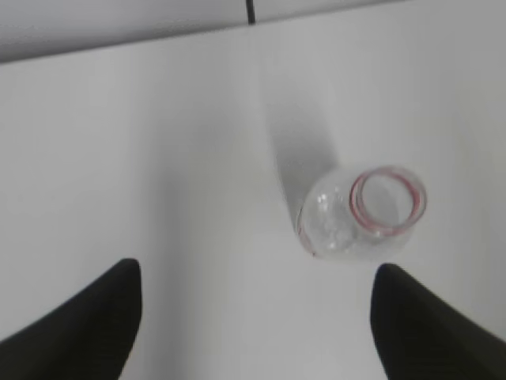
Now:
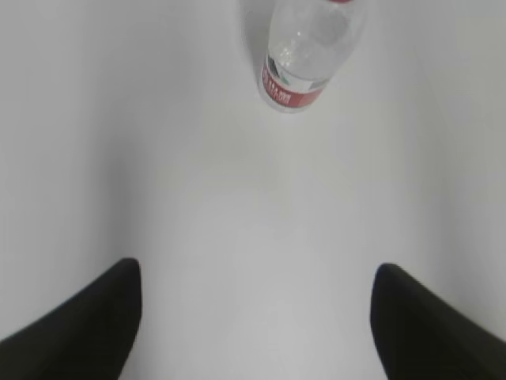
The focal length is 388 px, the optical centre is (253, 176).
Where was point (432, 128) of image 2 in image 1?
[495, 290]
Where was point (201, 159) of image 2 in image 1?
[232, 331]
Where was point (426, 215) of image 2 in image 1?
out of view
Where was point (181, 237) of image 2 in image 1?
out of view
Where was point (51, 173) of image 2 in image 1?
hidden
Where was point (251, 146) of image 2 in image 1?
[286, 314]
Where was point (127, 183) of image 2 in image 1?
[152, 361]
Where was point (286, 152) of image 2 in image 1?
[327, 321]
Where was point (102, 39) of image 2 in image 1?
[132, 201]
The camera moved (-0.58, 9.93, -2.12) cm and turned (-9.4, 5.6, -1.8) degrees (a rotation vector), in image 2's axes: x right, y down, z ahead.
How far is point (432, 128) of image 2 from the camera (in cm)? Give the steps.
Same point in image 1: (495, 290)
Lens distortion: small
Without the rotation = (495, 290) rotated by (9.4, -5.6, 1.8) degrees = (436, 226)
Parallax in y = 226 - 128 = 98 px
Pixels from centre = 226 - 176 = 50 px
Depth = (focal length × move down - pixels from centre × move ahead) / parallax = (388 × 9.93 - 50 × (-2.12)) / 98 = (3852.84 - (-106)) / 98 = 3958.84 / 98 = 40.4 cm
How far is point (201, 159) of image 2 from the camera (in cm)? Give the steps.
Same point in image 1: (232, 331)
Lens distortion: small
Without the rotation = (232, 331) rotated by (9.4, -5.6, 1.8) degrees = (192, 261)
Parallax in y = 261 - 159 = 102 px
Pixels from centre = 261 - 176 = 85 px
Depth = (focal length × move down - pixels from centre × move ahead) / parallax = (388 × 9.93 - 85 × (-2.12)) / 102 = (3852.84 - (-180.2)) / 102 = 4033.04 / 102 = 39.5 cm
